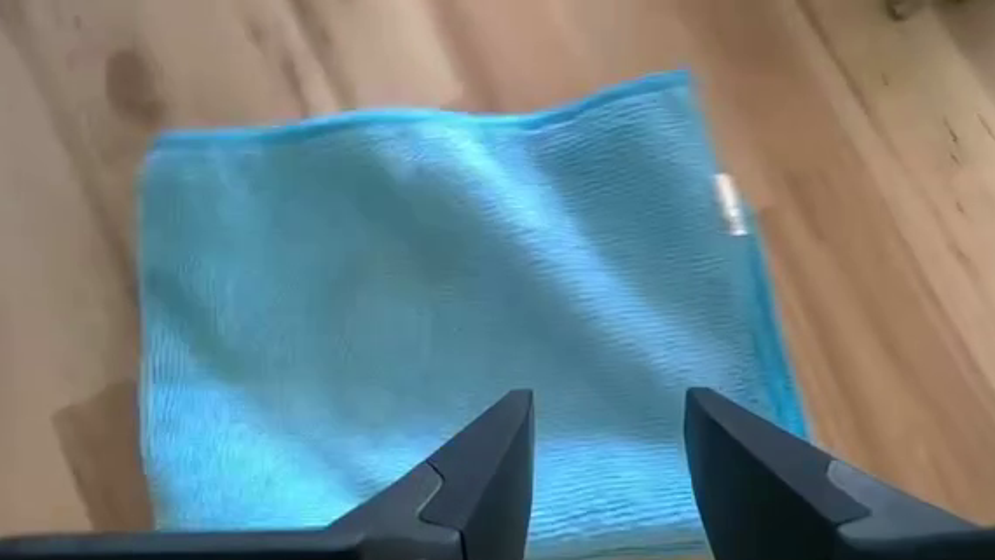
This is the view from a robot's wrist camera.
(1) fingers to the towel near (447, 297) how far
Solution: 10.7 cm
